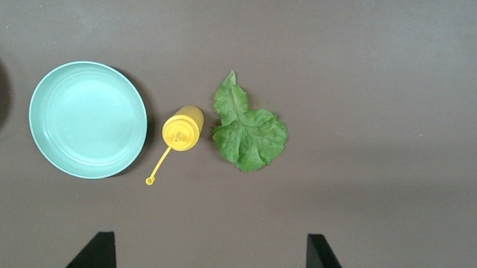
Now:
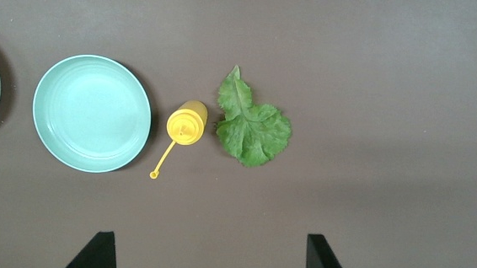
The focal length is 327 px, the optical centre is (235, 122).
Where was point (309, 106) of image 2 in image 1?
[305, 111]
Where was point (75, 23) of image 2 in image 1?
[71, 29]
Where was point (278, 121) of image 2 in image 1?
[274, 126]
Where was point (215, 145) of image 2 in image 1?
[211, 150]
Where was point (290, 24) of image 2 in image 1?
[285, 29]
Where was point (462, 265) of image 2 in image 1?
out of view
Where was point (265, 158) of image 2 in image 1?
[262, 163]
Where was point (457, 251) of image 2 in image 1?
[455, 255]
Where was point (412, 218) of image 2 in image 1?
[409, 222]
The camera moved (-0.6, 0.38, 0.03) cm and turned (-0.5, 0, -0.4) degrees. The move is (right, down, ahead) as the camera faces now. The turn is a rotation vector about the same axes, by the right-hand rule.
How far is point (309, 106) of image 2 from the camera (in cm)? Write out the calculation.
Same point in image 1: (305, 111)
Lens distortion: small
Corrected for the turn = (305, 111) rotated by (0.5, 0, 0.4) degrees = (305, 109)
Parallax in x = 305 - 309 = -4 px, too small to triangulate
Depth by eye: about 55.4 cm
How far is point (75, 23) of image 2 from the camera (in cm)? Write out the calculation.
Same point in image 1: (71, 29)
Lens distortion: small
Corrected for the turn = (71, 29) rotated by (0.5, 0, 0.4) degrees = (71, 25)
Parallax in x = 71 - 75 = -4 px, too small to triangulate
Depth by eye: about 53.9 cm
